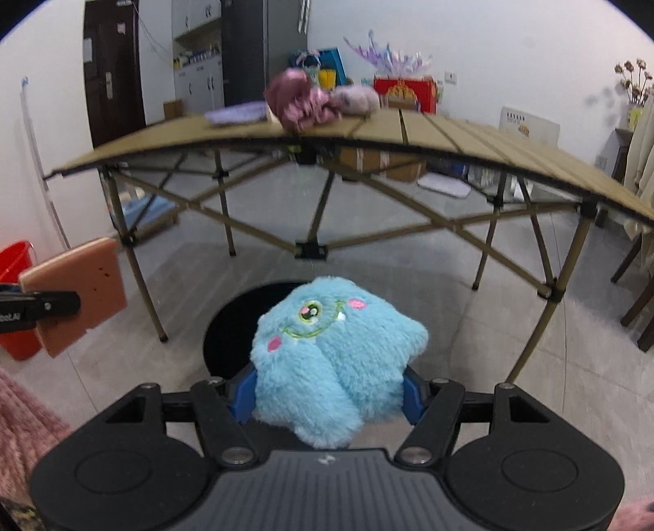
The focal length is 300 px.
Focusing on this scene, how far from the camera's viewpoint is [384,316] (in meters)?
0.131

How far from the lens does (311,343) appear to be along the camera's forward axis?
0.127 metres

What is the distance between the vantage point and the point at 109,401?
21.85 inches

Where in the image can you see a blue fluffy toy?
(331, 360)

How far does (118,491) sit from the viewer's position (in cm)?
3.7

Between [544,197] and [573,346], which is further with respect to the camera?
[544,197]

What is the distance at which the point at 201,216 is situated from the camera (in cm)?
132.2

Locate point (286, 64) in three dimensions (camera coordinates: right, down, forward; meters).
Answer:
(-0.345, -1.864, 1.916)

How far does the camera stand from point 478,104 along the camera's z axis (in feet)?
5.360

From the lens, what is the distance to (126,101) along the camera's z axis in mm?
2282

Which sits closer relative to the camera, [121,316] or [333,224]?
[121,316]

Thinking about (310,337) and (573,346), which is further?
(573,346)

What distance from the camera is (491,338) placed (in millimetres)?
736

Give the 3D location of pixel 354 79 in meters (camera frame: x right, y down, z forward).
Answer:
(0.198, -1.703, 1.949)

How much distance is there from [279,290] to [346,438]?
365mm

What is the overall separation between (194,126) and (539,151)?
651 mm

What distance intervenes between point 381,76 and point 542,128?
3.973 ft

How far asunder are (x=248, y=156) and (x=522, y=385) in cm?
242.6
